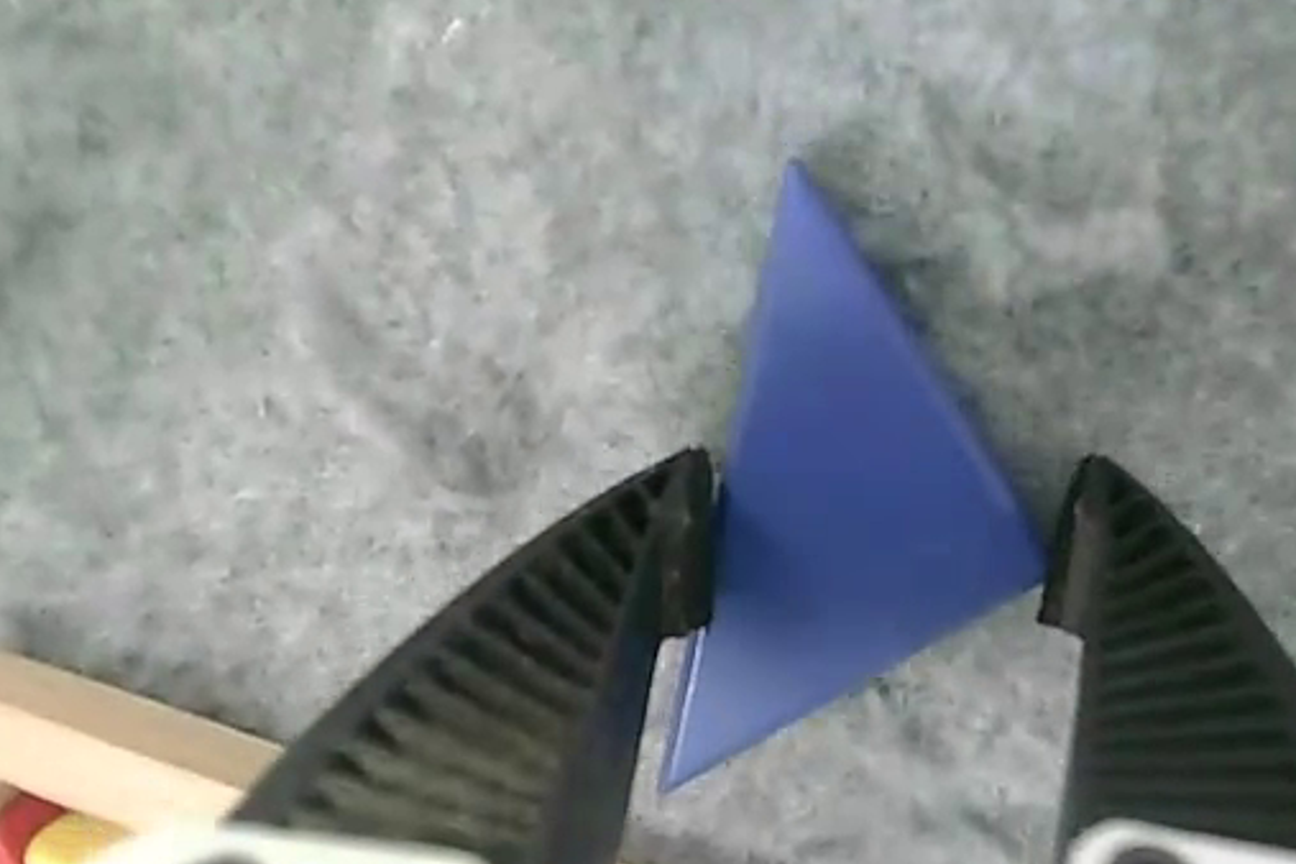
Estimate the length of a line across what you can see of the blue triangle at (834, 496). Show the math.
Physical size ~ 3.1 cm
Endpoints: (725, 475), (1033, 535)
Size in the image = sqrt((1033 - 725)**2 + (535 - 475)**2) = 314 px
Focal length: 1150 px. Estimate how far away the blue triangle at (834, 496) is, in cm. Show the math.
Depth = focal length * physical size / size in the image = 1150 * 3.1 / 314 = 11.4 cm
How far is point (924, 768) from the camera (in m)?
0.124
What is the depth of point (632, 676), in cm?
10.0
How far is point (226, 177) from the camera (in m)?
0.115
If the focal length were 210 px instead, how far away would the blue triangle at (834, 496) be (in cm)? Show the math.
Depth = focal length * physical size / size in the image = 210 * 3.1 / 314 = 2.1 cm
